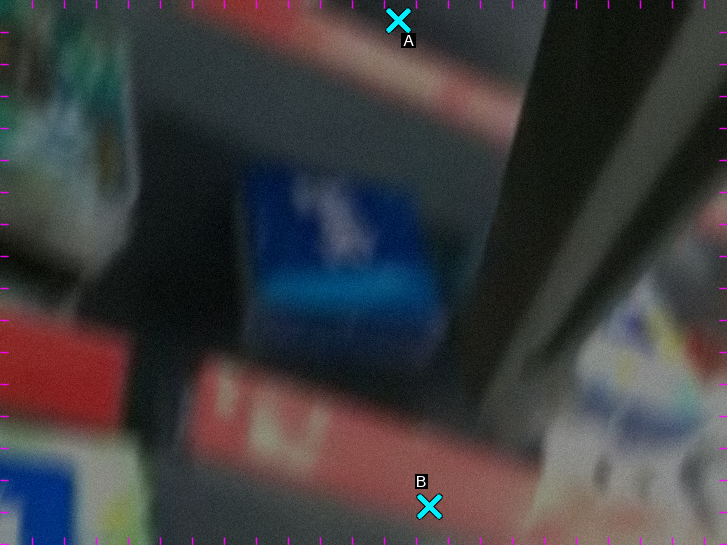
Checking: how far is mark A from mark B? 66.7 cm
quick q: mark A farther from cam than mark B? Yep
